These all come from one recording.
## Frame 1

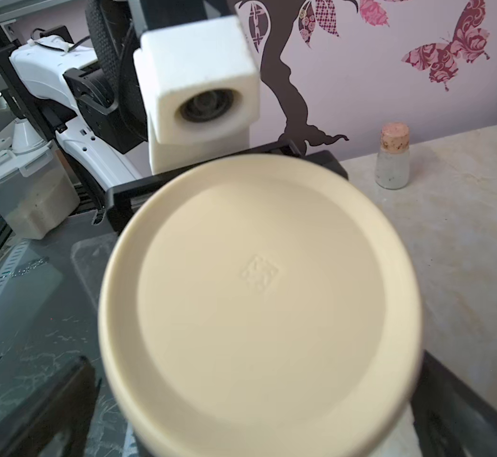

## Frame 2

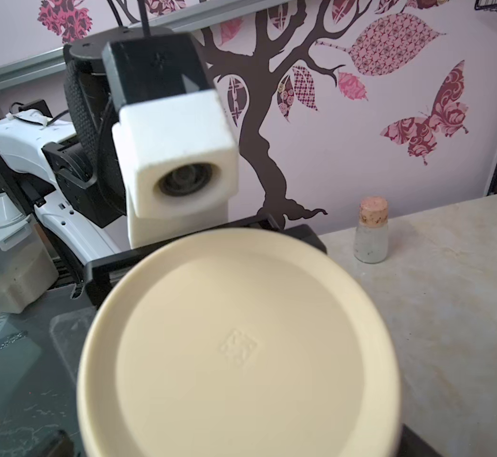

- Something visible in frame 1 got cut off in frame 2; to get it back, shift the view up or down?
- down
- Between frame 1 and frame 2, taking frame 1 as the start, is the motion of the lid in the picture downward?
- yes
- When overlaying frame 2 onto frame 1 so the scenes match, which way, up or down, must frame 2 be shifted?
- up
